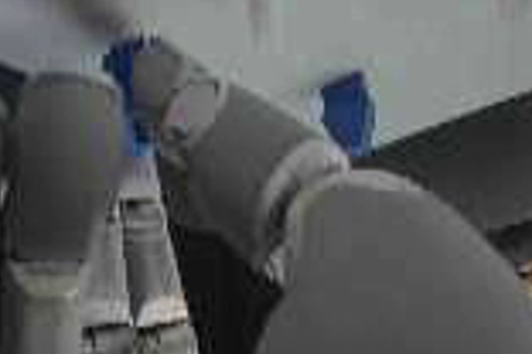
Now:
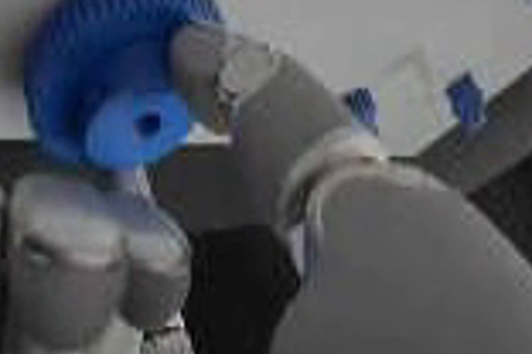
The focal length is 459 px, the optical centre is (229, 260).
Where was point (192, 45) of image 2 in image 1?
moved
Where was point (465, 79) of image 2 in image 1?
[351, 80]
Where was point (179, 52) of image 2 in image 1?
moved
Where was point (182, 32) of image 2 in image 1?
moved
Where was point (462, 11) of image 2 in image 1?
out of view
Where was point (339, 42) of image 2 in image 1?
out of view
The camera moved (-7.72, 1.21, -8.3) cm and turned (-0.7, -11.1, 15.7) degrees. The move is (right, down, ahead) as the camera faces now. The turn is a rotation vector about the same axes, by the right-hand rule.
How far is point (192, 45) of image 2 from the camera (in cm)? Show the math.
Same point in image 1: it moved, so can't triangulate
Estimated depth ≈ 10.3 cm
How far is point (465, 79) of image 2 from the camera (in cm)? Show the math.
Same point in image 1: (351, 80)
Lens distortion: too large to triangulate
Estimated depth ≈ 24.0 cm
